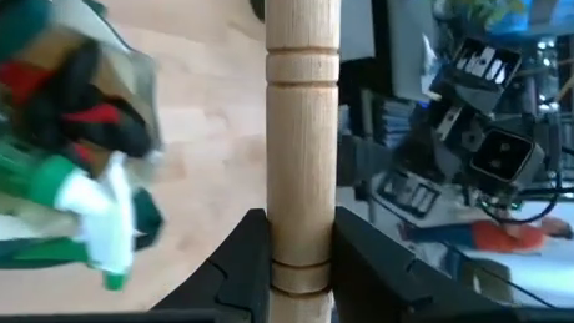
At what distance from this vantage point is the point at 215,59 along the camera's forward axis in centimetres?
60.7

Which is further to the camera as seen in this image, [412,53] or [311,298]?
[412,53]

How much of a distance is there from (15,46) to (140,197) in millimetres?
124

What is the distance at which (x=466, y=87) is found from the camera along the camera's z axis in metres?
0.39

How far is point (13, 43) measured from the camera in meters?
0.22

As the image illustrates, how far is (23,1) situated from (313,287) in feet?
0.74

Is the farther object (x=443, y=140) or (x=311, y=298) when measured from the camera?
(x=443, y=140)

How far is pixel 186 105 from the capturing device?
546 millimetres

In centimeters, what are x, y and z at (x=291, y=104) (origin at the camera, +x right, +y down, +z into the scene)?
(0.1, -1.2, 8.8)

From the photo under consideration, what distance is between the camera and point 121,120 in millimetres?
288

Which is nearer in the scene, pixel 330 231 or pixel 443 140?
pixel 330 231

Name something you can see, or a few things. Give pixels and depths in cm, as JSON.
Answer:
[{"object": "red-black glove", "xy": [84, 111], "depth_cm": 27.4}, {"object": "green spray bottle", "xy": [96, 223], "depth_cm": 22.9}]

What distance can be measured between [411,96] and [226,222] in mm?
749

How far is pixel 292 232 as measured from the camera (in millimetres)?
92

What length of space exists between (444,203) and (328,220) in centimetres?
34.8

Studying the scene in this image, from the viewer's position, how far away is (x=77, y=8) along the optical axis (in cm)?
24.4

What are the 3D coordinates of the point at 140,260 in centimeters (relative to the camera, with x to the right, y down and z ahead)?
(-17.3, 11.6, 46.6)

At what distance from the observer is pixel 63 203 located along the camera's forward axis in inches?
8.83
